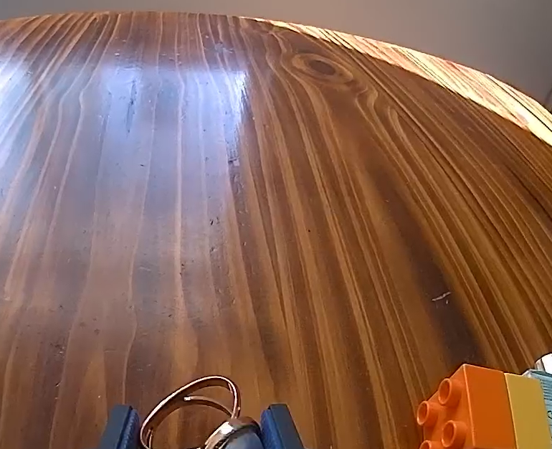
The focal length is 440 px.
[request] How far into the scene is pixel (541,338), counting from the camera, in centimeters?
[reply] 20.3 centimeters, roughly.
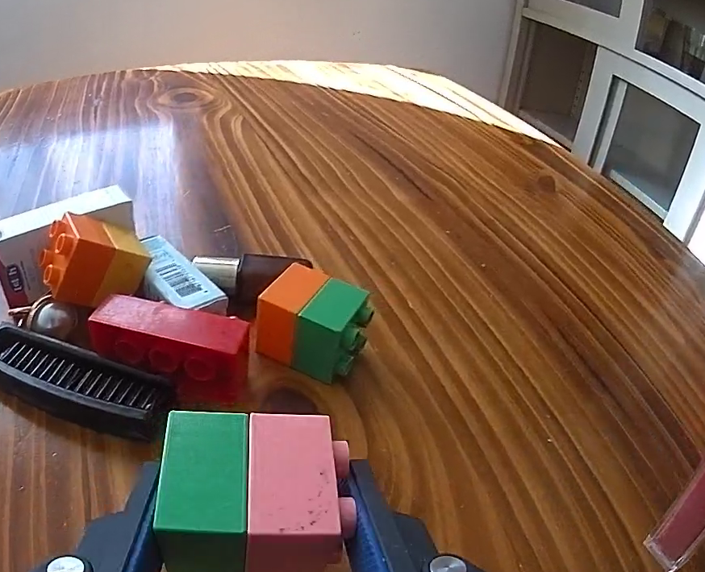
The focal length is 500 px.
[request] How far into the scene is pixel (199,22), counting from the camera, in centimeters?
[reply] 106.9 centimeters, roughly.
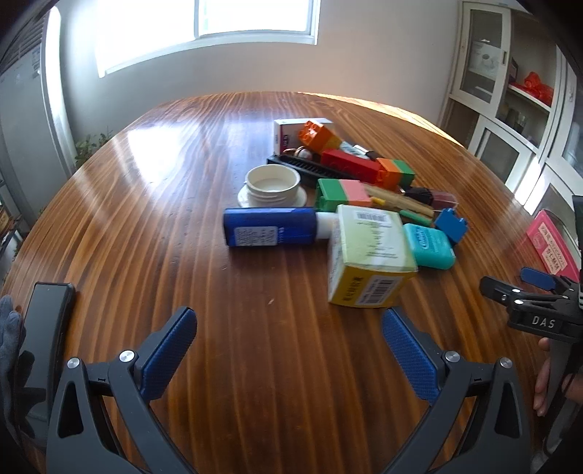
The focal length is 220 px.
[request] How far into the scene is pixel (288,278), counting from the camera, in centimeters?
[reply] 15.6 centimeters, roughly.
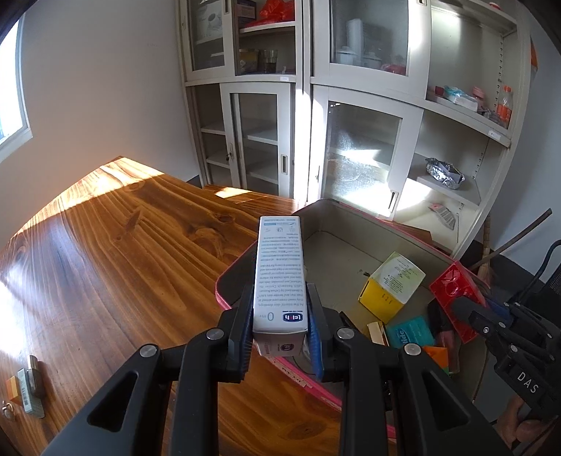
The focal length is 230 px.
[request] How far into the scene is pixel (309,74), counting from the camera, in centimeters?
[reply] 72.9 centimeters, roughly.
